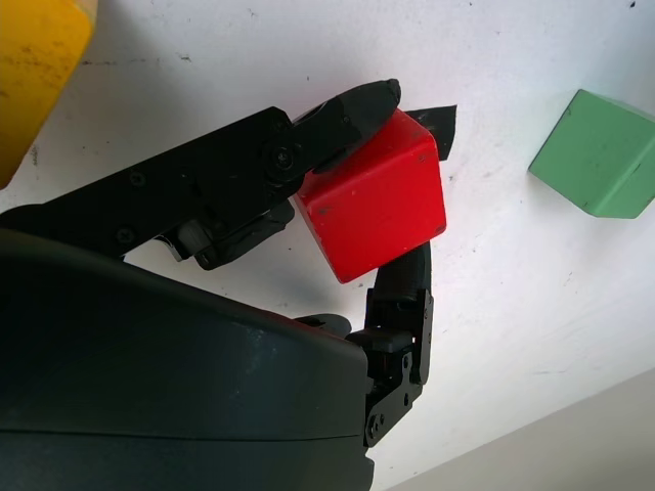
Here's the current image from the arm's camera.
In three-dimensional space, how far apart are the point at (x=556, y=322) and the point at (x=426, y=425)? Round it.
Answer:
It comes to 0.19 metres.
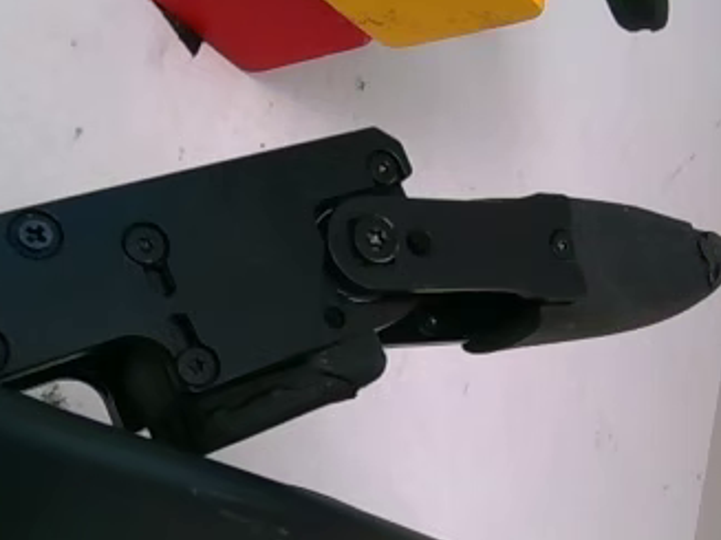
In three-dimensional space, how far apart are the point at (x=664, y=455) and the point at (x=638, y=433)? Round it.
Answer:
It comes to 0.07 metres.
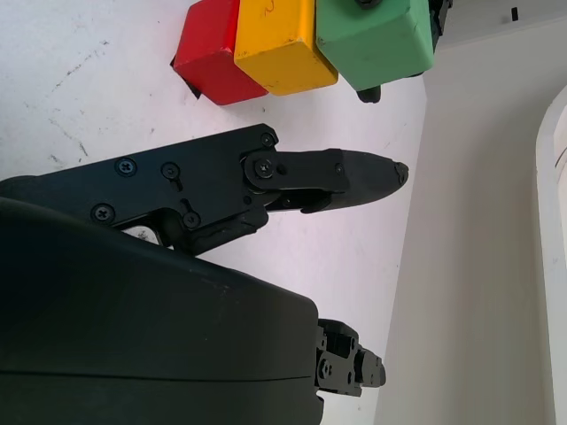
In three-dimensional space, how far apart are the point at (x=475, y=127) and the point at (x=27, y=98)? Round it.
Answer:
It comes to 1.46 metres.
